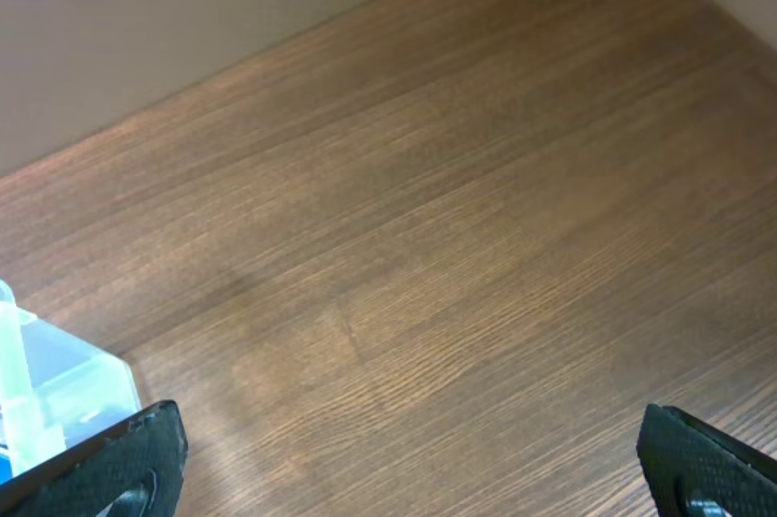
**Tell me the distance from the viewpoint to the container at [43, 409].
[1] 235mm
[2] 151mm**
[1] 235mm

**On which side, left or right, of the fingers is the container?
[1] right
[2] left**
[2] left

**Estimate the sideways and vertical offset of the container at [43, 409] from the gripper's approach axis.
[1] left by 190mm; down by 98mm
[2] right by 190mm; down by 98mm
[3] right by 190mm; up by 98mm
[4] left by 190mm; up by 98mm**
[1] left by 190mm; down by 98mm

